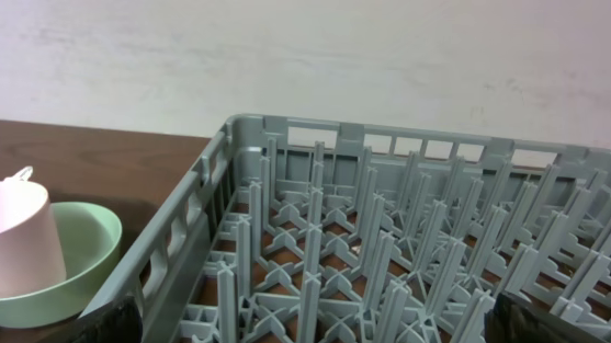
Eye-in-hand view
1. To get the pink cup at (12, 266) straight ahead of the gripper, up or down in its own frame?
down
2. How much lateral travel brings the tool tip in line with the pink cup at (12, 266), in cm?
20 cm to the left
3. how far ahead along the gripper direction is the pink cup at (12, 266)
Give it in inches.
approximately 5 in
